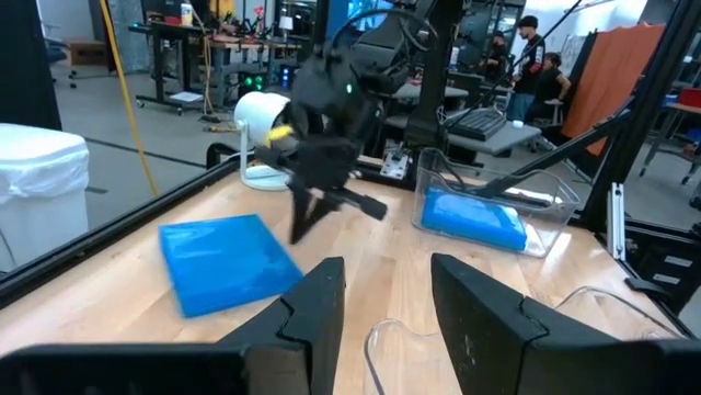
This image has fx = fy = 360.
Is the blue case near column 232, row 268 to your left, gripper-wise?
yes
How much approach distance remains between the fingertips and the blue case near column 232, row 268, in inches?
around 10.9 in
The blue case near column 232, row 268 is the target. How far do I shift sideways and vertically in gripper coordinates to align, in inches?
6.2 in to the left, 6.5 in down
